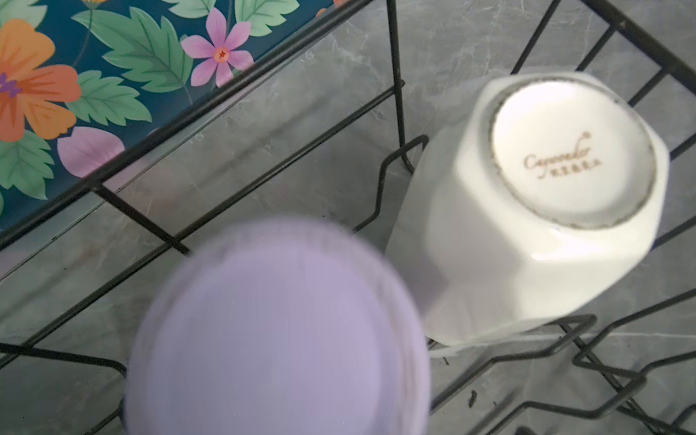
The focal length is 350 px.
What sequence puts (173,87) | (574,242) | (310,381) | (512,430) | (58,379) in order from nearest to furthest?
(310,381) < (574,242) < (512,430) < (58,379) < (173,87)

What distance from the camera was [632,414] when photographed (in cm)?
18.7

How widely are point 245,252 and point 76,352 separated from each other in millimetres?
230

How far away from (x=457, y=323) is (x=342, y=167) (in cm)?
14.5

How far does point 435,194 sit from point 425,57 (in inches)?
8.35

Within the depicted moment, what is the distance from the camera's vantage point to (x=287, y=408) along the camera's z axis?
63 mm

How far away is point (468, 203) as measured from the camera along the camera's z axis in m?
0.099

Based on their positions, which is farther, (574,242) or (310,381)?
(574,242)

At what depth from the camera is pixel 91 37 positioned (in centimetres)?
23.0

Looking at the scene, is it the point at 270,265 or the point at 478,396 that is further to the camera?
the point at 478,396

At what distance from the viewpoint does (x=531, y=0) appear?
30.2cm

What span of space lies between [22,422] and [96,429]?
4.9 centimetres

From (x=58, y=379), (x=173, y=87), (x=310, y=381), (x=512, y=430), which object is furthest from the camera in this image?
(x=173, y=87)

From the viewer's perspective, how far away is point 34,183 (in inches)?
10.26

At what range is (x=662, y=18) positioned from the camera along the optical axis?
0.945ft

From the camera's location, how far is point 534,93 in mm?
106

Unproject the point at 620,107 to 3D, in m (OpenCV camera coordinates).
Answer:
(0.080, -0.030, 0.104)

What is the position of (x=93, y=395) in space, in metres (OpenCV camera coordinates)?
(-0.161, 0.106, 0.214)

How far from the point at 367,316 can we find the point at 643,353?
22.8 cm

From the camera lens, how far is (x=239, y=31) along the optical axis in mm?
295

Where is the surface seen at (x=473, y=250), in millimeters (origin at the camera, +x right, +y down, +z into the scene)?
(37, 10, 104)

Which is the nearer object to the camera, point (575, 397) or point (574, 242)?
point (574, 242)

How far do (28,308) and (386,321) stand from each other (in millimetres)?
286
